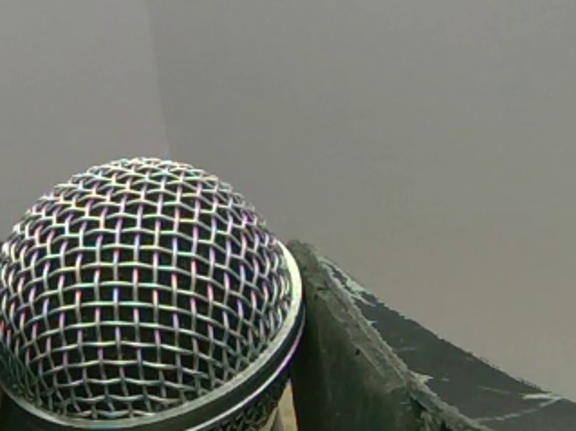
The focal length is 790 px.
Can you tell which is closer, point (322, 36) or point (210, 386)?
point (210, 386)

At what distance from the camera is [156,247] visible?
0.373ft

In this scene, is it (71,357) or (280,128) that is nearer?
(71,357)

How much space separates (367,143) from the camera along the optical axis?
803mm

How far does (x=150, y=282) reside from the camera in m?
0.11

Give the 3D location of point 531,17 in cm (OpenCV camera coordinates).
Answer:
(18.9, -15.8, 64.8)

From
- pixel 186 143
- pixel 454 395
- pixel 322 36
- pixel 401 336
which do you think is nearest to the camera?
pixel 454 395

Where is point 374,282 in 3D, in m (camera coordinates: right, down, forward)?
(0.090, 0.072, 0.887)

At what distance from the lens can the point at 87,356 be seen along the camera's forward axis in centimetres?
10.8

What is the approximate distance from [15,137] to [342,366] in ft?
2.51

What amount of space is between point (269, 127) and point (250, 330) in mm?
768

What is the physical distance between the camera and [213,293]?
11.3 cm

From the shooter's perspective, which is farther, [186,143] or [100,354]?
[186,143]

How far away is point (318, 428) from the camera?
11.7 centimetres

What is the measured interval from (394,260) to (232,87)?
257mm

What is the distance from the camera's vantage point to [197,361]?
110 millimetres

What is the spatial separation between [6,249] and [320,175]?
74.7 centimetres

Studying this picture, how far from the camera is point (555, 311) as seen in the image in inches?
30.22

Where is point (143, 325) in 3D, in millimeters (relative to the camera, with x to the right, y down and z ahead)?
(-20, 15, 109)

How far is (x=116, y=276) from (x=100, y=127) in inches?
32.15

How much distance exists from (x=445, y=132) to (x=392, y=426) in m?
0.68

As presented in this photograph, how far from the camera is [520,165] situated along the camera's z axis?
2.353 ft

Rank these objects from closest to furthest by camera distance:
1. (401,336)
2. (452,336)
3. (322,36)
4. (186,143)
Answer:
(401,336) → (322,36) → (452,336) → (186,143)
